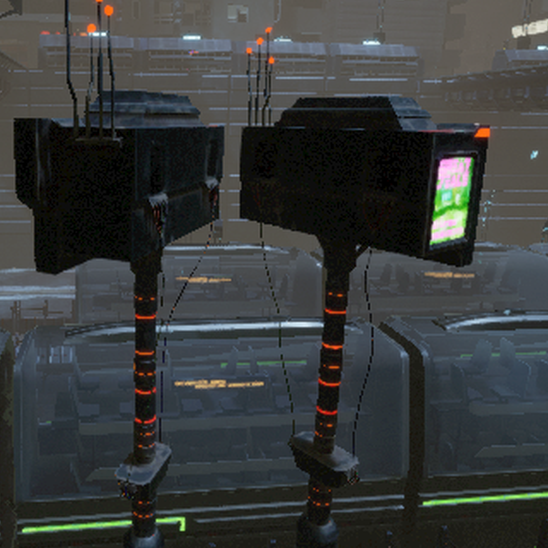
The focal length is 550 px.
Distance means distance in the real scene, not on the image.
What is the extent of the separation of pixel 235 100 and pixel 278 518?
26223 mm

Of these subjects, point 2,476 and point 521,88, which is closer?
point 2,476

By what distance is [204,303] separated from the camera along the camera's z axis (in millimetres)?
17580

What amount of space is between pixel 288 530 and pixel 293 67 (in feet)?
92.8

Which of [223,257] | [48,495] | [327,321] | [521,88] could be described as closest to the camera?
[327,321]

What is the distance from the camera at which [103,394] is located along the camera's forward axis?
39.7 feet

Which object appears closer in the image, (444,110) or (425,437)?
(425,437)

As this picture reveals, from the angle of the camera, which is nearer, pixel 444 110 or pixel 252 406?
pixel 252 406

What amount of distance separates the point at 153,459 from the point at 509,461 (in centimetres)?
983

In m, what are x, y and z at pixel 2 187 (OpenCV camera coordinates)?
(-16.22, -5.16, 30.03)

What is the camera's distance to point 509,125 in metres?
39.1

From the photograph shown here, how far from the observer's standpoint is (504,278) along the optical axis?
2331 cm

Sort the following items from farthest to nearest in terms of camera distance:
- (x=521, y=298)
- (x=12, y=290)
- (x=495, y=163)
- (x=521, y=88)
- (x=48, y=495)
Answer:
(x=495, y=163)
(x=521, y=88)
(x=12, y=290)
(x=521, y=298)
(x=48, y=495)

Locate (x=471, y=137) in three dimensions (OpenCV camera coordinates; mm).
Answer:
(1958, -1427, 6066)

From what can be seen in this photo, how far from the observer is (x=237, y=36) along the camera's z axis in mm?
43826

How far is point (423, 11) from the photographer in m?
46.5

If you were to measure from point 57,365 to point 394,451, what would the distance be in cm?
1258

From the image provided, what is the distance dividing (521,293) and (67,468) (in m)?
17.4

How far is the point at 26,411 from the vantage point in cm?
1064

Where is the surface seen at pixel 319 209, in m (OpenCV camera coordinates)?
(0.48, -0.77, 6.59)

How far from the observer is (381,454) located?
1362 cm

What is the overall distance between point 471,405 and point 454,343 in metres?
7.67

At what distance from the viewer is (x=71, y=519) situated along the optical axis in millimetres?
10566
